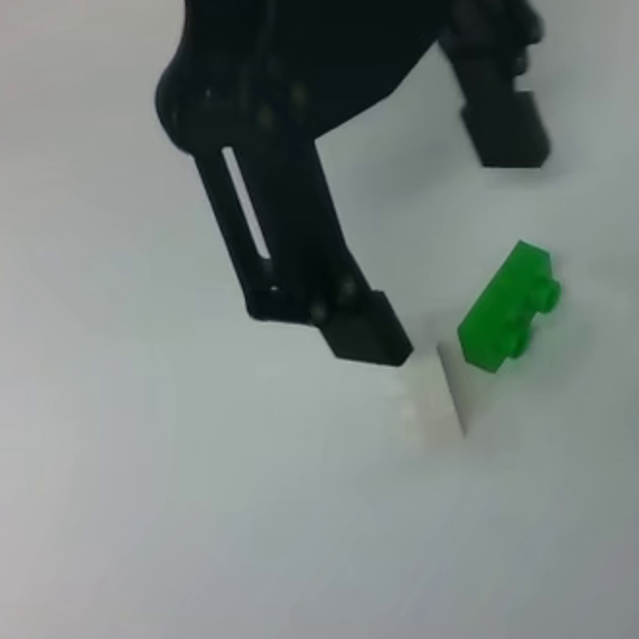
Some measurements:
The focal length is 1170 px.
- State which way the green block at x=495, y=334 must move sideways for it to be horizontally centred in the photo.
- left
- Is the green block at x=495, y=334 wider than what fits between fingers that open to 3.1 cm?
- no
